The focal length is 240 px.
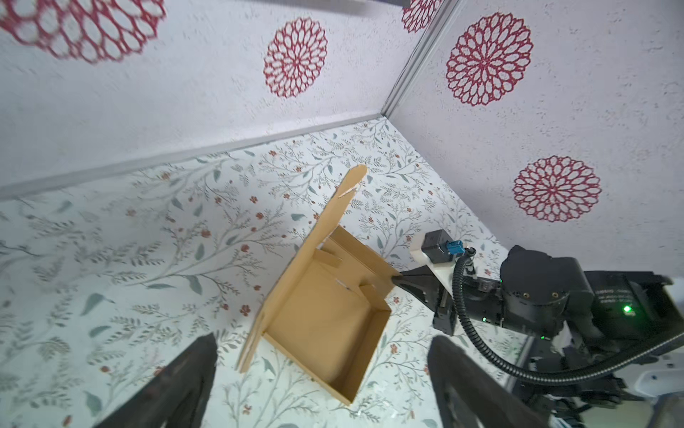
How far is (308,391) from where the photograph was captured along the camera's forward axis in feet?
1.175

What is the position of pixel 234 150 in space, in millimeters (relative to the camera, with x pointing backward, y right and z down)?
(-558, -212, -133)

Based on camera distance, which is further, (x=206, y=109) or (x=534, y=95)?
(x=534, y=95)

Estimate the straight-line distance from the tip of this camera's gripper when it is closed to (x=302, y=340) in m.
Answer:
0.335

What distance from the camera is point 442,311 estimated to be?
345mm

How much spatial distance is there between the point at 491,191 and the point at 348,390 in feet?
2.311

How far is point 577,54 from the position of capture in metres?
0.531

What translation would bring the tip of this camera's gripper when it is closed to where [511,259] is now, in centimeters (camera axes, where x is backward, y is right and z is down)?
(-18.3, 21.7, 0.2)

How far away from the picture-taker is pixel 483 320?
316 millimetres

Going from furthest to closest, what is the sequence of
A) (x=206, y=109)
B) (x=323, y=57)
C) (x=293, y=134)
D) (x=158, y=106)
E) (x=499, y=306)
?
1. (x=293, y=134)
2. (x=323, y=57)
3. (x=206, y=109)
4. (x=158, y=106)
5. (x=499, y=306)

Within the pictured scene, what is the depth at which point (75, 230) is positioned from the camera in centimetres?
37.1

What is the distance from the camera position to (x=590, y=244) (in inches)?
24.42

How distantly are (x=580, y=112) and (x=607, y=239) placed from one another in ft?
0.988

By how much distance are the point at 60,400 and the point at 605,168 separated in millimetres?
1046

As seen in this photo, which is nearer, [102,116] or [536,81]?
[102,116]

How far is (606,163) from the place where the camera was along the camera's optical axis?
55.4cm

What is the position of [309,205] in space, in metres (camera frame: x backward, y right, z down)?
(-0.541, -0.037, -0.013)

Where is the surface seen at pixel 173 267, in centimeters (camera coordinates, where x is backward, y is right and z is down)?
(-38.8, -24.5, 8.4)

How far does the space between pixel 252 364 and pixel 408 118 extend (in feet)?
2.823

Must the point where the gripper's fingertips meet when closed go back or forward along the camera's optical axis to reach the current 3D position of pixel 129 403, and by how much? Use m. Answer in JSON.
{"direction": "back", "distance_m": 0.032}

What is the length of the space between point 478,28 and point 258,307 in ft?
2.772

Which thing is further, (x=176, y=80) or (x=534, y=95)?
(x=534, y=95)

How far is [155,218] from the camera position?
419 millimetres

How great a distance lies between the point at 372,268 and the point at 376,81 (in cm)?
59.2

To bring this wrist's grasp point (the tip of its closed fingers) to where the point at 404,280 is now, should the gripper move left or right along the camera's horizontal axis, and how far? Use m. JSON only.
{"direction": "right", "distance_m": 0.131}

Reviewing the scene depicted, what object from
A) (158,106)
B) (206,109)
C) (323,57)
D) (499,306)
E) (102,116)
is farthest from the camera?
(323,57)

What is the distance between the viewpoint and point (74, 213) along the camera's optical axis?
0.382 metres
